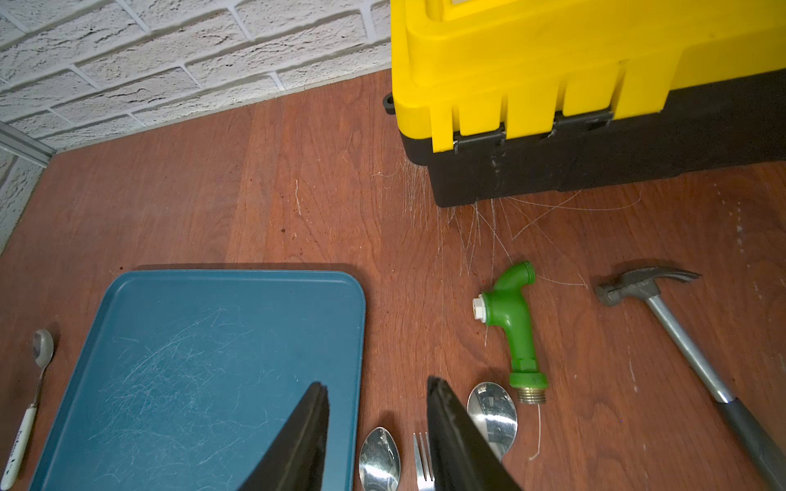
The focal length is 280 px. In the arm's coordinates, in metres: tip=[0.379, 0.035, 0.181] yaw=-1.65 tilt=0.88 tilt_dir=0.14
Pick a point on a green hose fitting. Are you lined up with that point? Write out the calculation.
Green hose fitting: at (511, 323)
Going straight down, the gripper lands at: (428, 378)
Error right in the image ≈ 0.070 m
Error up in the image ≈ 0.039 m
Image right, in the arm's axes = (cos(yaw), sin(yaw)) = (cos(-1.65), sin(-1.65)) = (-0.079, -0.997)
Image up, in the arm's axes = (-sin(yaw), cos(yaw)) = (0.997, -0.079)
Move = error right * image right + error up * image up = 0.070 * (-0.079, -0.997) + 0.039 * (0.997, -0.079) = (0.033, -0.073) m
New position = tip + move = (0.379, 0.035) + (0.033, -0.073) = (0.412, -0.038) m
Length of the move = sqrt(0.033^2 + (-0.073)^2) = 0.080 m
Lined up (within 0.02 m)? 0.080 >= 0.02, so no
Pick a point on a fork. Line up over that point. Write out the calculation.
Fork: at (421, 458)
Going straight down, the gripper lands at: (428, 378)
Error right in the image ≈ -0.010 m
Error up in the image ≈ -0.057 m
Image right, in the arm's axes = (cos(yaw), sin(yaw)) = (cos(-1.65), sin(-1.65)) = (-0.079, -0.997)
Image up, in the arm's axes = (-sin(yaw), cos(yaw)) = (0.997, -0.079)
Move = error right * image right + error up * image up = -0.010 * (-0.079, -0.997) + (-0.057) * (0.997, -0.079) = (-0.056, 0.014) m
New position = tip + move = (0.379, 0.035) + (-0.056, 0.014) = (0.323, 0.049) m
Length of the move = sqrt((-0.056)^2 + 0.014^2) = 0.058 m
Already lined up (within 0.02 m)? 0.058 >= 0.02, so no
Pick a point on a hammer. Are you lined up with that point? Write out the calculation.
Hammer: at (680, 340)
Going straight down, the gripper lands at: (428, 378)
Error right in the image ≈ 0.183 m
Error up in the image ≈ 0.027 m
Image right, in the arm's axes = (cos(yaw), sin(yaw)) = (cos(-1.65), sin(-1.65)) = (-0.079, -0.997)
Image up, in the arm's axes = (-sin(yaw), cos(yaw)) = (0.997, -0.079)
Move = error right * image right + error up * image up = 0.183 * (-0.079, -0.997) + 0.027 * (0.997, -0.079) = (0.012, -0.185) m
New position = tip + move = (0.379, 0.035) + (0.012, -0.185) = (0.391, -0.150) m
Length of the move = sqrt(0.012^2 + (-0.185)^2) = 0.185 m
Lined up (within 0.02 m)? 0.185 >= 0.02, so no
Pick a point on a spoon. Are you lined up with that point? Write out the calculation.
Spoon: at (378, 457)
Going straight down, the gripper lands at: (428, 378)
Error right in the image ≈ -0.042 m
Error up in the image ≈ -0.054 m
Image right, in the arm's axes = (cos(yaw), sin(yaw)) = (cos(-1.65), sin(-1.65)) = (-0.079, -0.997)
Image up, in the arm's axes = (-sin(yaw), cos(yaw)) = (0.997, -0.079)
Move = error right * image right + error up * image up = -0.042 * (-0.079, -0.997) + (-0.054) * (0.997, -0.079) = (-0.051, 0.046) m
New position = tip + move = (0.379, 0.035) + (-0.051, 0.046) = (0.328, 0.081) m
Length of the move = sqrt((-0.051)^2 + 0.046^2) = 0.069 m
Lined up (within 0.02 m)? 0.069 >= 0.02, so no
